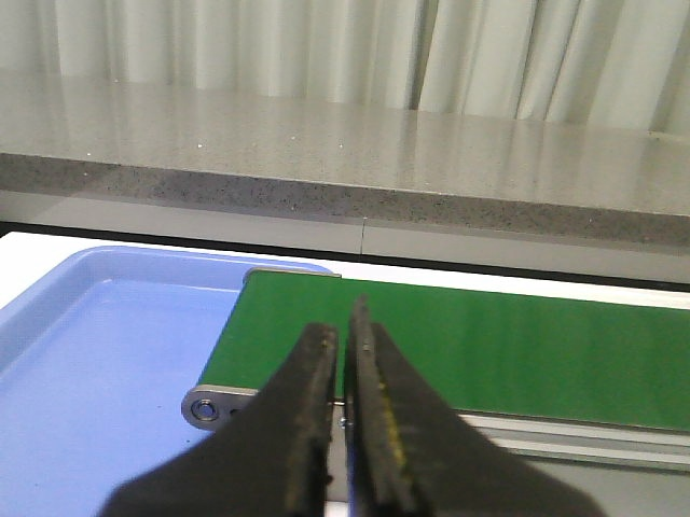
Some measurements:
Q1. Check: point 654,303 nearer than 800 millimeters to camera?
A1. Yes.

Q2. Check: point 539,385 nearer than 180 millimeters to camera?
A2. No.

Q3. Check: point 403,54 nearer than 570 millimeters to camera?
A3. No.

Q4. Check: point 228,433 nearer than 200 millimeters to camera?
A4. Yes.

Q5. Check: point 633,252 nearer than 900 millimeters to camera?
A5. Yes.

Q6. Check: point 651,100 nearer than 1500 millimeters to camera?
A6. Yes.

